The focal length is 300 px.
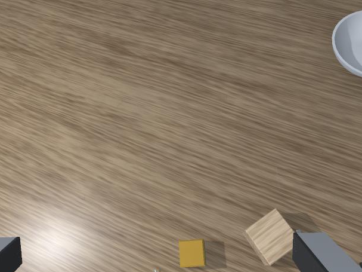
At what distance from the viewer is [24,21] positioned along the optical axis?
0.48 meters

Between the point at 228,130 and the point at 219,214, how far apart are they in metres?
0.10

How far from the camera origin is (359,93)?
1.183ft

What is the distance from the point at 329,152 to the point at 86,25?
1.257 feet

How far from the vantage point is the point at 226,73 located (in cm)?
39.4

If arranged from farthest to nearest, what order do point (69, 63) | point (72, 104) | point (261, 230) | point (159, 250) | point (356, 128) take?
point (69, 63) → point (72, 104) → point (356, 128) → point (159, 250) → point (261, 230)

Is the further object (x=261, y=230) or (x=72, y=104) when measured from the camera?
(x=72, y=104)

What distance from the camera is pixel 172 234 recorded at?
12.72 inches

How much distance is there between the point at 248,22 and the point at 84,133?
273mm

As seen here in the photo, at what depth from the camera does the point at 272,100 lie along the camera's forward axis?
1.217ft

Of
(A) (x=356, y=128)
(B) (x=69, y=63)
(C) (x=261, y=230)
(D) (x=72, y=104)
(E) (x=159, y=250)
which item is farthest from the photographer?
(B) (x=69, y=63)

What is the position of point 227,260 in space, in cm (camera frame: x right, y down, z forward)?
(4.8, 12.7, 30.7)

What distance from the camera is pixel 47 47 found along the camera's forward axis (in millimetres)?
450

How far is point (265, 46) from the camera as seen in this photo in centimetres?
40.3

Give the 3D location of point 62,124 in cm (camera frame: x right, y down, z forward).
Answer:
(-15.7, -1.6, 39.4)

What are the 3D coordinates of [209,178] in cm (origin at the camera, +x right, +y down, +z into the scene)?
(3.3, 4.8, 34.2)

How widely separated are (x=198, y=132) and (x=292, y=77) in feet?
0.46

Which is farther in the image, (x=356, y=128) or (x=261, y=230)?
(x=356, y=128)

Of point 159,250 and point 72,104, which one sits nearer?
point 159,250

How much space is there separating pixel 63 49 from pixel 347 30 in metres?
0.39

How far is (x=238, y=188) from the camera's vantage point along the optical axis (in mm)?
334

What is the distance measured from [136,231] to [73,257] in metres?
0.07

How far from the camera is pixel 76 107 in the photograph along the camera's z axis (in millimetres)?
401
